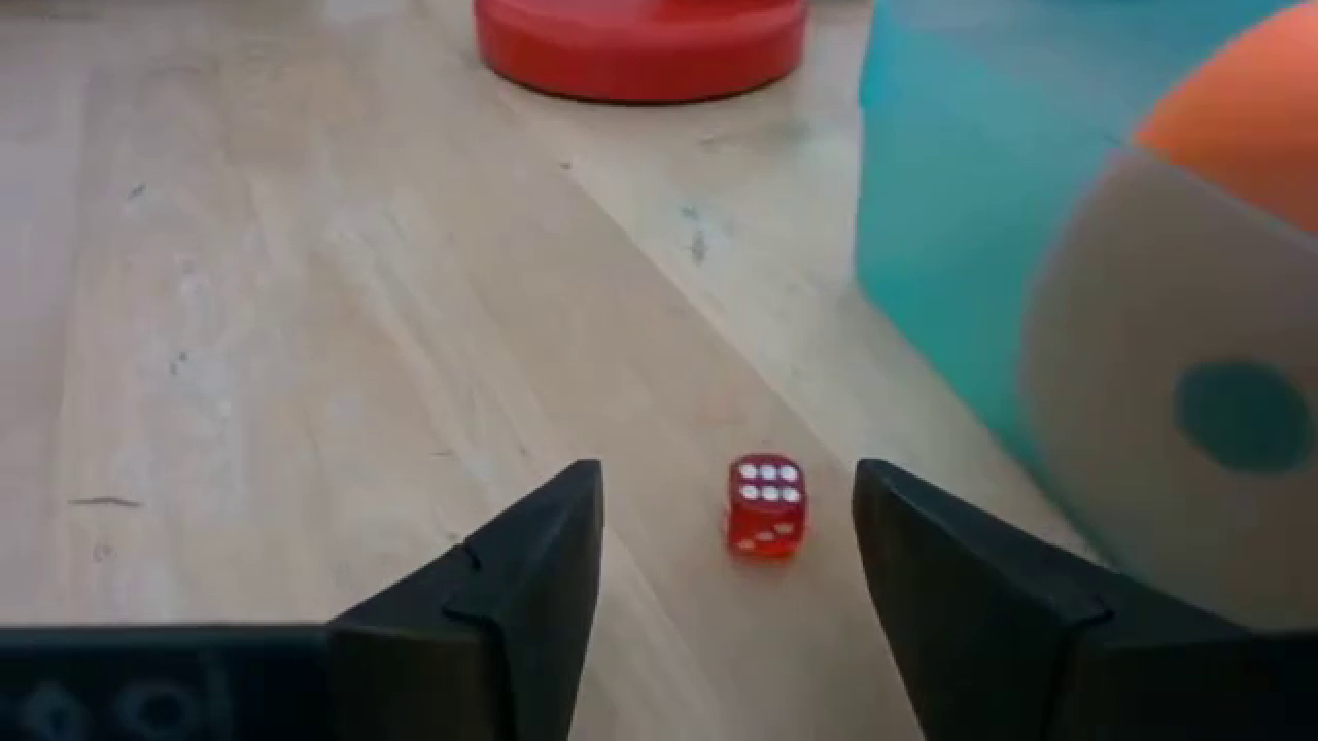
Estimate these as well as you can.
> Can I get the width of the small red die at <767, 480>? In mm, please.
14
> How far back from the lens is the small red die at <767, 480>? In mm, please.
120
